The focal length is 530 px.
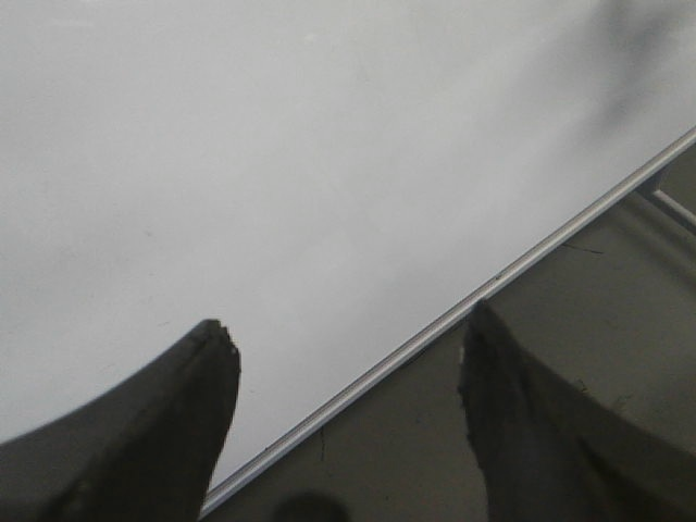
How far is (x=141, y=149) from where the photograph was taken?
34.1cm

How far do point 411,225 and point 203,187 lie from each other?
0.177 m

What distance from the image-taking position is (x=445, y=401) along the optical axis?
113.1 cm

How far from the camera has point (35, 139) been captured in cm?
31.3

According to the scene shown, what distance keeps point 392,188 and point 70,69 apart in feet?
0.780

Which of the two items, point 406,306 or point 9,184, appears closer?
point 9,184

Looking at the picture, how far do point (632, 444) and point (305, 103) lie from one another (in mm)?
336

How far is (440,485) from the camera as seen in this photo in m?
1.054

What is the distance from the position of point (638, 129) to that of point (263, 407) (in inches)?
17.40

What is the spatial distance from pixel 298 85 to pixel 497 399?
0.311m

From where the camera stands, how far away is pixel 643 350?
1.121m

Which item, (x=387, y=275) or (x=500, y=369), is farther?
(x=387, y=275)

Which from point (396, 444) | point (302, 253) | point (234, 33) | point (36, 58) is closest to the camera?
point (36, 58)

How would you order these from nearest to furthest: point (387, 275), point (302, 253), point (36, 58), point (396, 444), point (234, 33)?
point (36, 58) < point (234, 33) < point (302, 253) < point (387, 275) < point (396, 444)

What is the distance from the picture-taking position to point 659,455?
7.0cm

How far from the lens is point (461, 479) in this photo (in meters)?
1.055

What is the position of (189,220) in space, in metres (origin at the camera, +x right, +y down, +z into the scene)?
(-0.110, -0.011, 0.369)

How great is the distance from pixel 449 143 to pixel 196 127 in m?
0.205

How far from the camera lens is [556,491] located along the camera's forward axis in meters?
0.077

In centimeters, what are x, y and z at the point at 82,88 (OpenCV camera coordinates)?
(-15.6, -8.7, 31.5)

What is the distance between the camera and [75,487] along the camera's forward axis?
6.3 centimetres

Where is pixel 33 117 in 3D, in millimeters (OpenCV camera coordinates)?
(-181, -68, 309)

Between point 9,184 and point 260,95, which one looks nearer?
point 9,184
